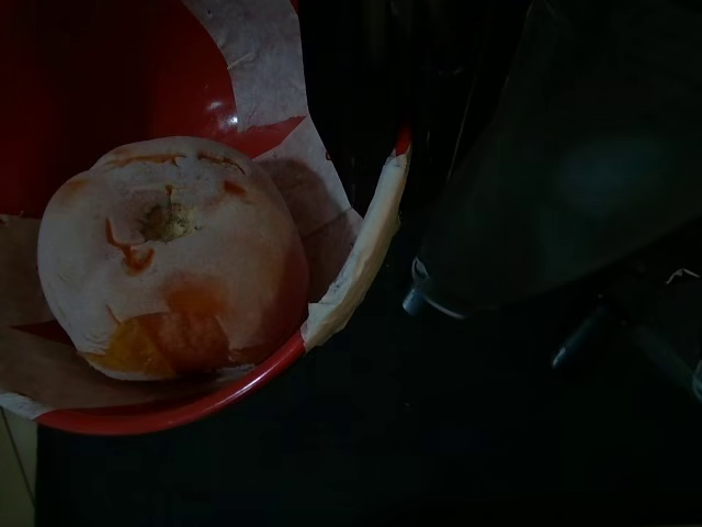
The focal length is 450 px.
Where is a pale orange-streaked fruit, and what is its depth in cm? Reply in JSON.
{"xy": [171, 257], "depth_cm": 9.4}
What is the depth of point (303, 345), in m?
0.088
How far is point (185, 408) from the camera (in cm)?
9.1
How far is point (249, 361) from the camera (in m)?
0.098
